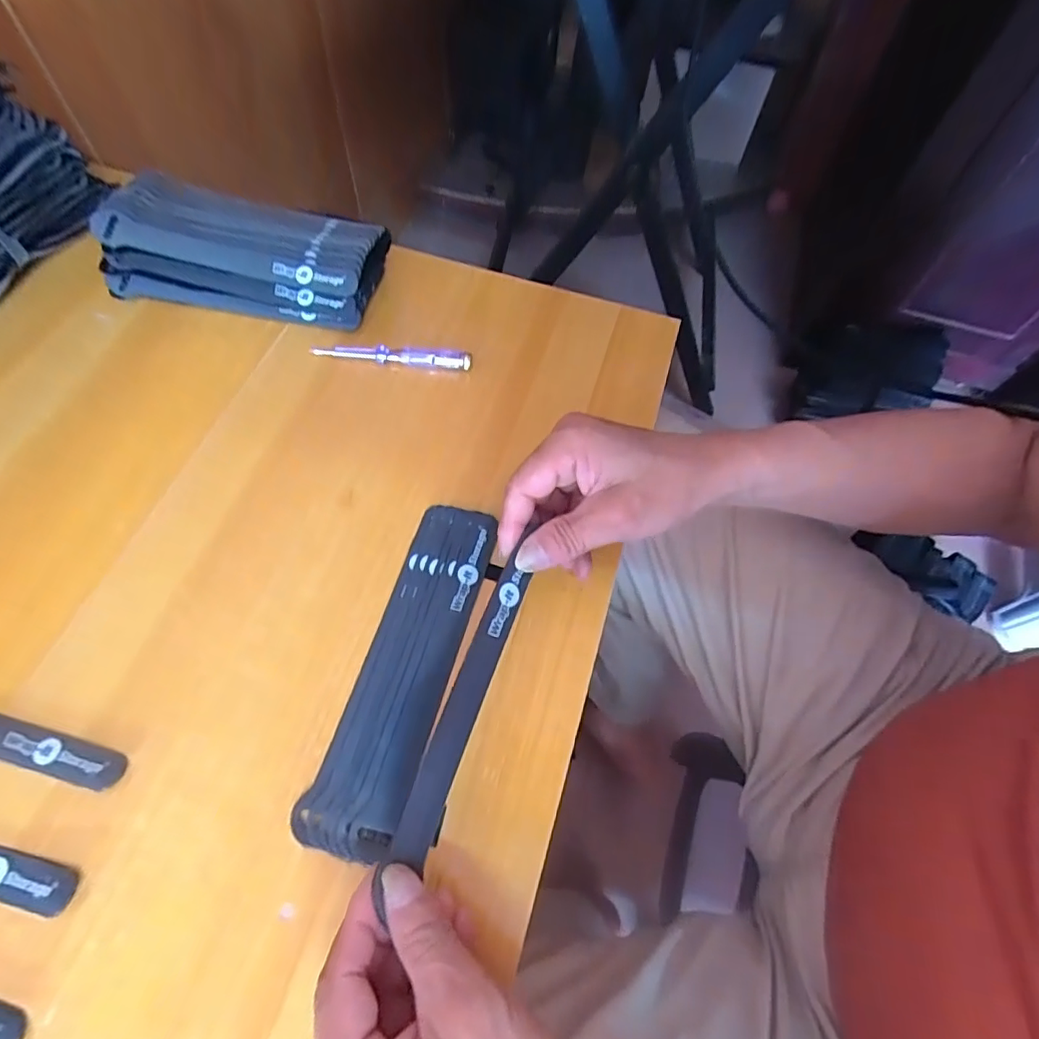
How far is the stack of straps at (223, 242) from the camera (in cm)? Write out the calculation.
Opposite edges: (90, 221), (377, 289)
True size: about 23.1 cm
Size in the image = sqrt((377 - 90)^2 + (289 - 221)^2) = 295 px
Focal length: about 550 px
Depth = focal length * true size / size in the image = 550 * 23.1 / 295 = 43.1 cm
